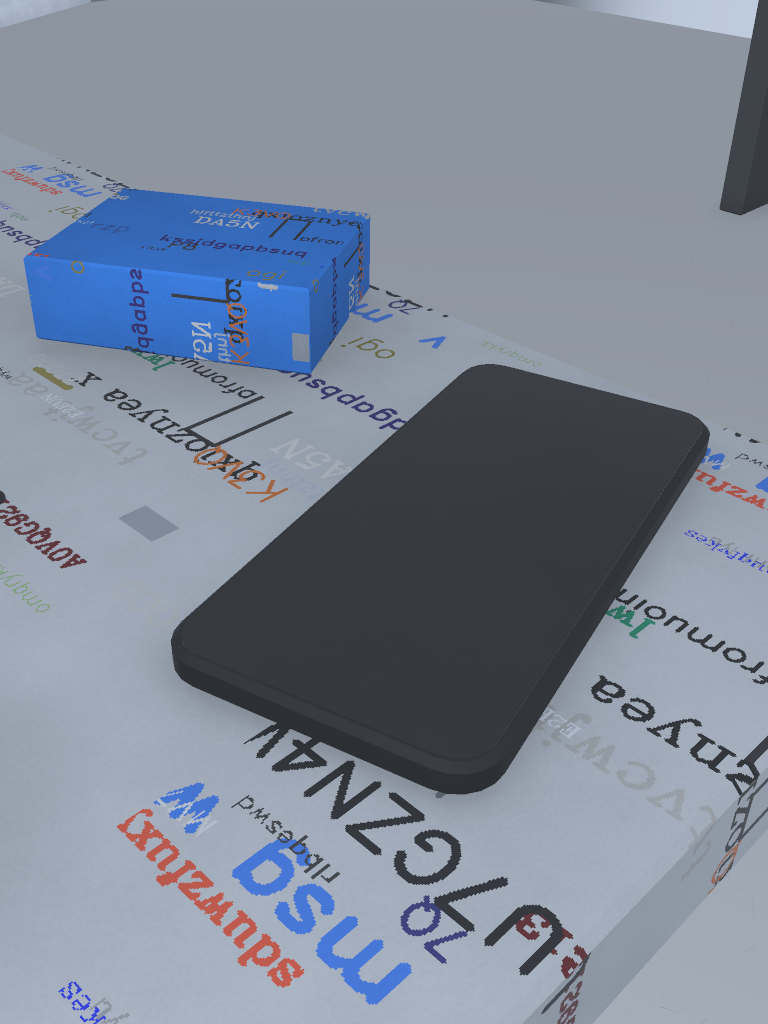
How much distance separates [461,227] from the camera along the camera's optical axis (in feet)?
8.673

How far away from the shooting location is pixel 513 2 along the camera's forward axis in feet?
16.924

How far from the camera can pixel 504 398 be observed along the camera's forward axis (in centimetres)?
30.1

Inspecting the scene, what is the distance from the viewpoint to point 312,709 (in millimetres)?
202

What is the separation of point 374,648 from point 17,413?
0.145m

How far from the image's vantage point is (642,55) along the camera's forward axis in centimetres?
425.9

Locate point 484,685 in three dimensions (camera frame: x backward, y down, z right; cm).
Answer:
(-20.7, 3.2, 1.9)

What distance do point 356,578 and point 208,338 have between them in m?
0.125

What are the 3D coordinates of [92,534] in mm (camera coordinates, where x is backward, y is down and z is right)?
(-260, 5, -68)

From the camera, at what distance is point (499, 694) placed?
205 millimetres

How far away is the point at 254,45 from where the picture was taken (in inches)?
168.60

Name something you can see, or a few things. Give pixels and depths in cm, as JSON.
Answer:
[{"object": "phone", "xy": [448, 576], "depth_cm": 23.5}]

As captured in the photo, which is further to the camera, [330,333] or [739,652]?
[330,333]

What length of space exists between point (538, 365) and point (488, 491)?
0.285ft

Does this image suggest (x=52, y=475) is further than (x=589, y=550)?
Yes

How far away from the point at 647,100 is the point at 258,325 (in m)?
3.717

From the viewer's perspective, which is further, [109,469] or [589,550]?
[109,469]

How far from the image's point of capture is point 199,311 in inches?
12.82
